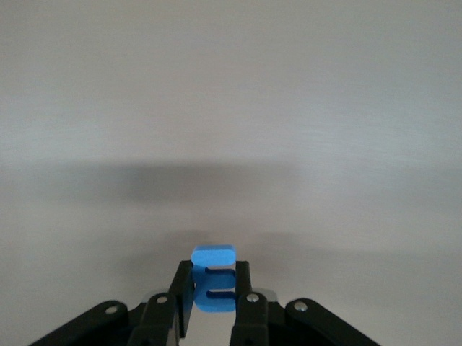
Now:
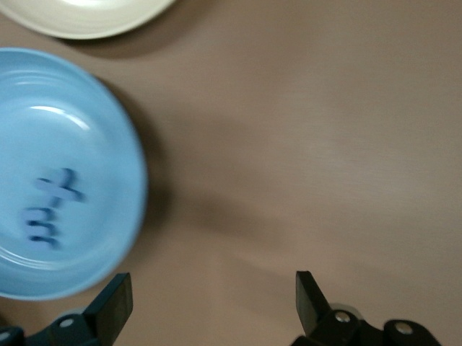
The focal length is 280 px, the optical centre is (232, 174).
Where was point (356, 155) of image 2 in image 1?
[82, 101]
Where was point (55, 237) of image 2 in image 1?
out of view
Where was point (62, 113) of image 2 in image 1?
out of view
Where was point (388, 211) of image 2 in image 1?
[138, 143]
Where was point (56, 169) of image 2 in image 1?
out of view
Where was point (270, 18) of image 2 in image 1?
out of view
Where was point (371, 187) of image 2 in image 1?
[111, 126]
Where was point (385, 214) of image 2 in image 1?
[137, 147]
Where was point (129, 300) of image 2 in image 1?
on the gripper
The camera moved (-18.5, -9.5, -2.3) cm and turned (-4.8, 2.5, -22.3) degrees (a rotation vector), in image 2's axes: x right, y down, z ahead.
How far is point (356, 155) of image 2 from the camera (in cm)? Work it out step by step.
In image 1: (82, 101)
Lens distortion: small
With the camera's turn undone = (82, 101) rotated by (4.8, -2.5, 22.3) degrees = (107, 16)
Shift in x = 107 - 356 = -249 px
Pixels from centre = 107 - 232 = -125 px
Depth = (focal length * move right - pixels from centre * move ahead) / shift = (280 * (-18.5) - (-125) * (-2.3)) / (-249) = (-5180 - 287.5) / (-249) = -5467.5 / (-249) = 22.0 cm
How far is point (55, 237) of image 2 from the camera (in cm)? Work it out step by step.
In image 1: out of view, so can't triangulate
Depth by eye ~ 23.0 cm
